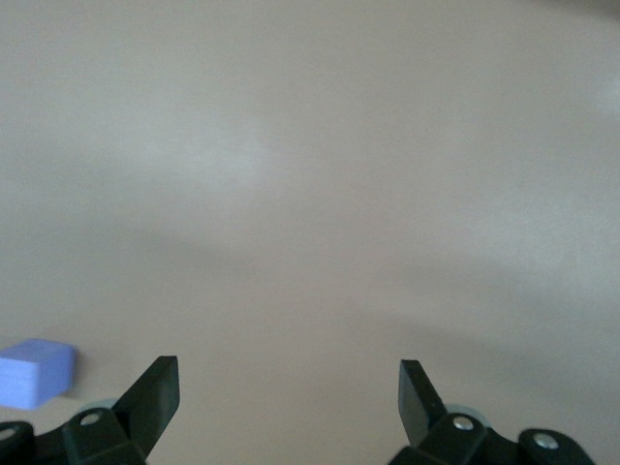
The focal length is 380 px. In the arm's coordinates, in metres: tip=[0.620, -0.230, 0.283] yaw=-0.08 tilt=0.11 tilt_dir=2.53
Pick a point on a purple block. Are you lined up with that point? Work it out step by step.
Purple block: at (34, 373)
Where the gripper would land: (327, 280)
Error right in the picture ≈ -0.345 m
Error up in the picture ≈ -0.100 m
Picture right, in the arm's axes = (cos(yaw), sin(yaw)) = (cos(-0.08), sin(-0.08)) = (0.997, -0.080)
Picture up, in the arm's axes = (-sin(yaw), cos(yaw)) = (0.080, 0.997)
Move = error right * picture right + error up * picture up = -0.345 * (0.997, -0.080) + (-0.100) * (0.080, 0.997) = (-0.352, -0.072) m
New position = tip + move = (0.620, -0.230) + (-0.352, -0.072) = (0.268, -0.302) m
Distance to move = sqrt((-0.352)^2 + (-0.072)^2) = 0.359 m
Lined up (within 0.02 m)? 0.359 >= 0.02, so no
